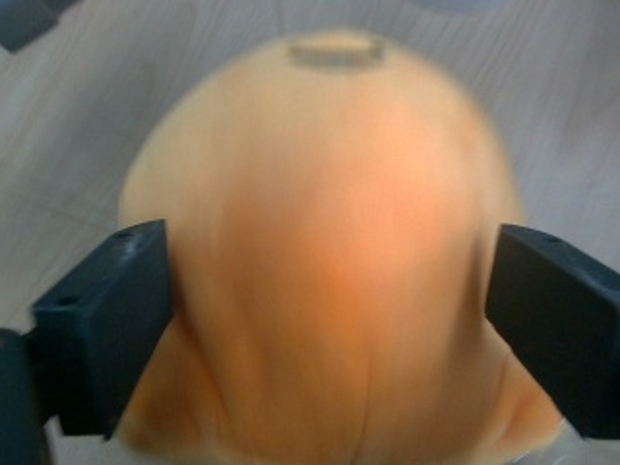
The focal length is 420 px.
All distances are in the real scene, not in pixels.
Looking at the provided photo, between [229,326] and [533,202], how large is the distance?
162 millimetres

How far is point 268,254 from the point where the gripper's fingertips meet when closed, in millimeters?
17

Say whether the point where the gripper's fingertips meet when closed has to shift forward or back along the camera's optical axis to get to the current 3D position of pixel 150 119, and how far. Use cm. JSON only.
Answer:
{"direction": "forward", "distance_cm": 10.7}

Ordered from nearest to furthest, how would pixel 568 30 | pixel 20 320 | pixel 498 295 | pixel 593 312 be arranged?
pixel 593 312
pixel 498 295
pixel 20 320
pixel 568 30

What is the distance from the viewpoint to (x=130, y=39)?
23.1cm

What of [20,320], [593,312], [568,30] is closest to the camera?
[593,312]

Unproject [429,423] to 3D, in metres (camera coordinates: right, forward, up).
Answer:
(0.032, 0.114, -0.051)

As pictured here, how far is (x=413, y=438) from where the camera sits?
11.4 cm

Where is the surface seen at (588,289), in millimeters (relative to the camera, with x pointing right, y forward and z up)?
(48, 74, -10)

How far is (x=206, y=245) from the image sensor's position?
0.124m

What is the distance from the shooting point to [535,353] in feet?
0.291

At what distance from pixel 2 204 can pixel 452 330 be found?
0.228 m

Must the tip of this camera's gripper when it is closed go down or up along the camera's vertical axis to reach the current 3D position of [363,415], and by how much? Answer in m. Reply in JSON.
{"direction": "down", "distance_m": 0.041}

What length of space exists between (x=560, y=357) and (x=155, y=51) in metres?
0.234

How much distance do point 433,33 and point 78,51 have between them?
0.643 feet

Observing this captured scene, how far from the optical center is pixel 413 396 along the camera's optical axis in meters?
0.113

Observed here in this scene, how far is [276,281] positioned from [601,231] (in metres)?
0.169

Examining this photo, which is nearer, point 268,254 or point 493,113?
point 268,254

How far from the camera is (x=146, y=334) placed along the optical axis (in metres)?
0.088

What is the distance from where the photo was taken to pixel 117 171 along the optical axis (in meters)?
0.215

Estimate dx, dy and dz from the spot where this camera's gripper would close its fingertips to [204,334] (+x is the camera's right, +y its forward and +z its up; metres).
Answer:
(-0.034, 0.002, -0.021)

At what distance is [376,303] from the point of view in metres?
0.115

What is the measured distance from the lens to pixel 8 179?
0.711 feet

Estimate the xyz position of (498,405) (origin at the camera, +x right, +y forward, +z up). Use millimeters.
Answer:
(52, 118, -48)

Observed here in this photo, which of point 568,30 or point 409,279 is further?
point 568,30

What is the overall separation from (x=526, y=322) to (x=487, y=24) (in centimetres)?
19.0

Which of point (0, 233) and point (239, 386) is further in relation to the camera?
point (0, 233)
